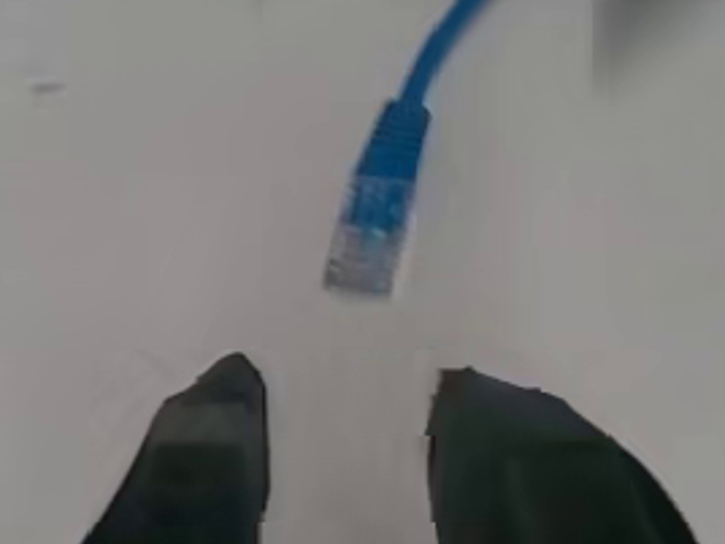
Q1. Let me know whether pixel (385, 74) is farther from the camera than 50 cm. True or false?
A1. false

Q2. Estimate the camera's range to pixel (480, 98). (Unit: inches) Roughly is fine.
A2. roughly 8 in

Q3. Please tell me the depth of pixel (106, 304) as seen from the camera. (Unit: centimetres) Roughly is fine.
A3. roughly 18 cm

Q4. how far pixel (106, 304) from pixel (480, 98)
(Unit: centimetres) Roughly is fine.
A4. roughly 8 cm

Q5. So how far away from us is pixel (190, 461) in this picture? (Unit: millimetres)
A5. roughly 78 mm

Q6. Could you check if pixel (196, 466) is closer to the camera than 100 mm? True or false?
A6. true

